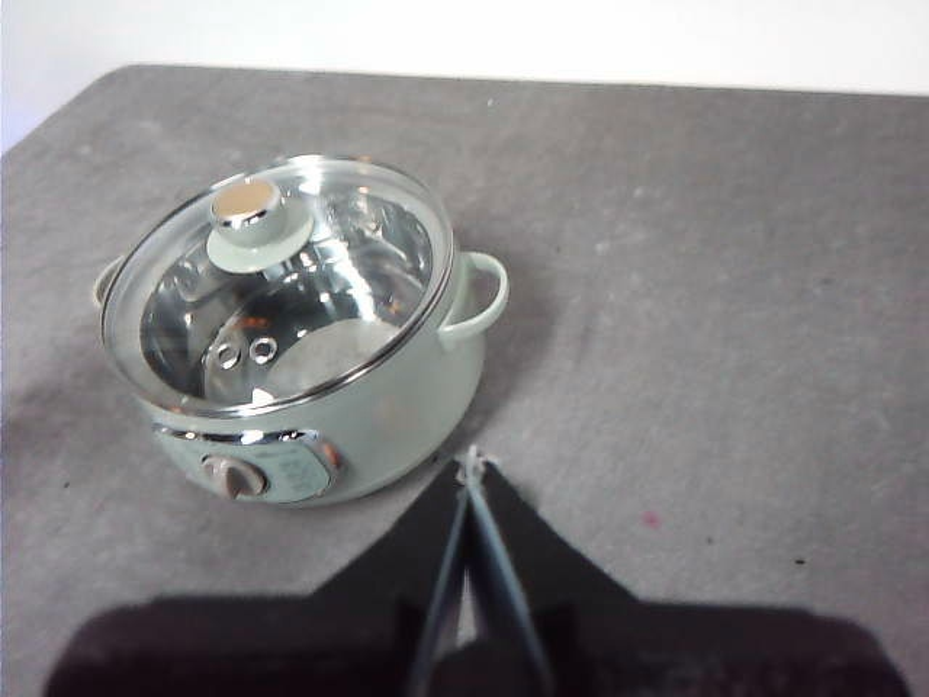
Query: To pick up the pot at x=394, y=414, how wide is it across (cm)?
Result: 23.8
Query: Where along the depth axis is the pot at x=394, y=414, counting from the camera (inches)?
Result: 16.0
